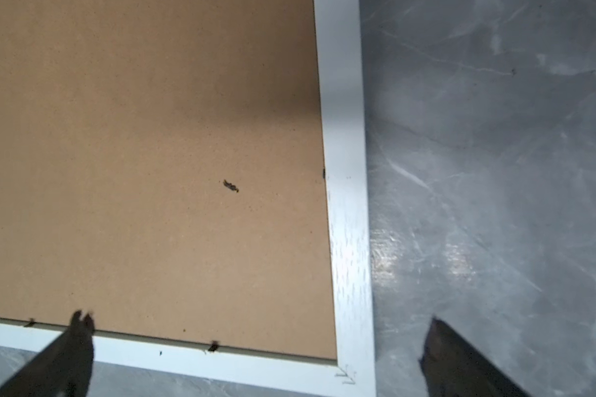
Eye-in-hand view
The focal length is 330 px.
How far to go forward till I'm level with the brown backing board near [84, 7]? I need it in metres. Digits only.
0.139
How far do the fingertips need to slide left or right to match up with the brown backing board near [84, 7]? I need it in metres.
left 0.094
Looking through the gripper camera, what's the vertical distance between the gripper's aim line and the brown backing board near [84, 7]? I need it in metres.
up 0.071
